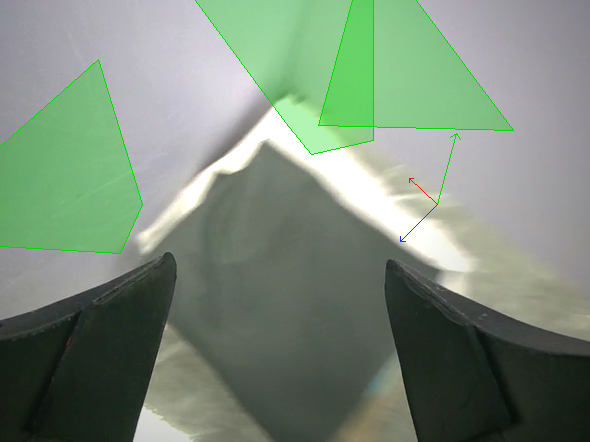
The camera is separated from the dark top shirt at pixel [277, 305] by 319mm.
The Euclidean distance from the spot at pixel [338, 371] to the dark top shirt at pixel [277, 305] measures 76mm.
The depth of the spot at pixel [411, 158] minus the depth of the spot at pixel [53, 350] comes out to 374mm.
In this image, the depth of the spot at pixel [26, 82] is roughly 135mm.
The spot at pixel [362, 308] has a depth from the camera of 321mm.
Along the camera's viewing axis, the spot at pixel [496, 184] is 401mm out.
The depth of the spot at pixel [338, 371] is 307mm.
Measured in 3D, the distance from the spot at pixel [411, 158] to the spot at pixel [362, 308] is 219mm.
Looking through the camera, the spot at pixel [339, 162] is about 368mm away.
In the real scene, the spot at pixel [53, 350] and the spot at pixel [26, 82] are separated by 112mm, point to point.
